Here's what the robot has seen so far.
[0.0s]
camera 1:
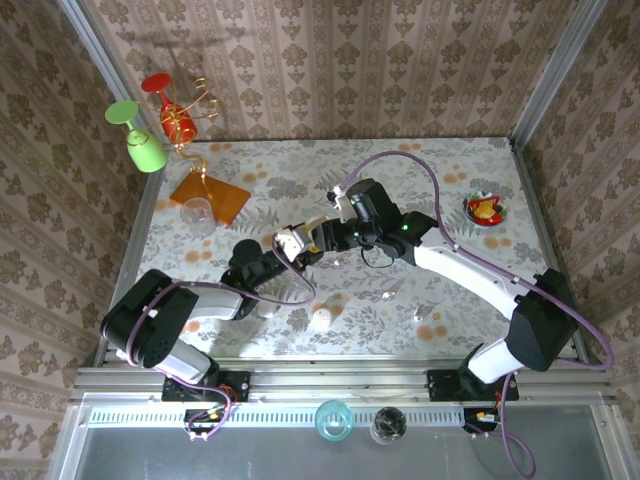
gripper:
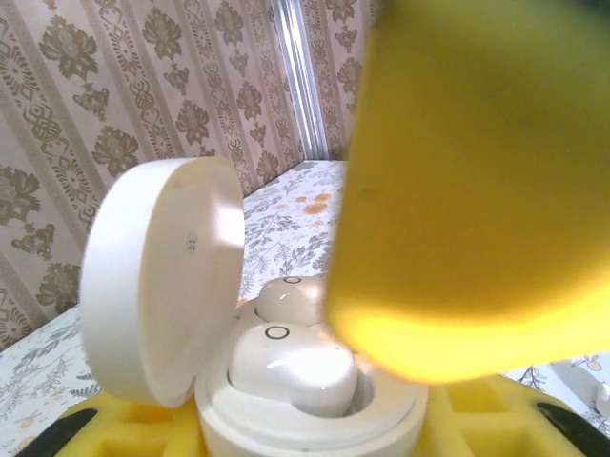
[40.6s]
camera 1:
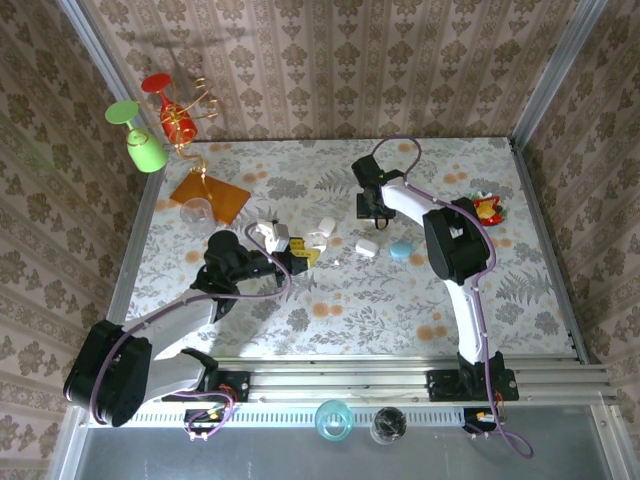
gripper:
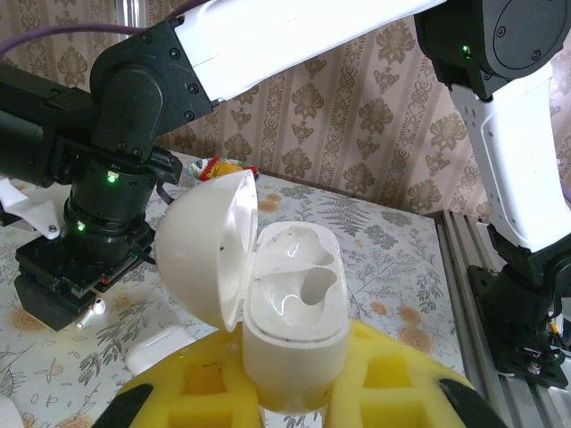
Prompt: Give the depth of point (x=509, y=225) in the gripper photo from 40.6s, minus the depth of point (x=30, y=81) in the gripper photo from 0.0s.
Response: -8.2 cm

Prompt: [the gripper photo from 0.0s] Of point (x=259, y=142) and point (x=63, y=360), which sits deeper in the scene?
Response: point (x=259, y=142)

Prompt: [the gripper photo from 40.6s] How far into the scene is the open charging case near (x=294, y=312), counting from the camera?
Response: 6.7 cm

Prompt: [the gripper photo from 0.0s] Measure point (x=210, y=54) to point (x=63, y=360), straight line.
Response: 50.8 cm

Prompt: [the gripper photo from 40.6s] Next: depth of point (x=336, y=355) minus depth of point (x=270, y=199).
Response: -58.8 cm

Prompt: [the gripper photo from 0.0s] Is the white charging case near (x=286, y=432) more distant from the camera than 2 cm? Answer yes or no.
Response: yes

